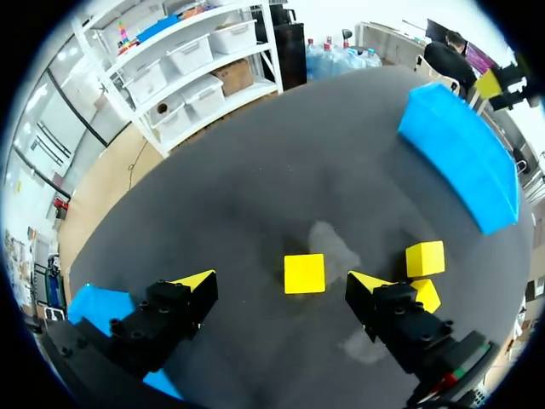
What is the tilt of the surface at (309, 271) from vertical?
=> 88°
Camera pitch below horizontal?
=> 64°
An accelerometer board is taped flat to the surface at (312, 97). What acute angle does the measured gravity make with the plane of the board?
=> 90°
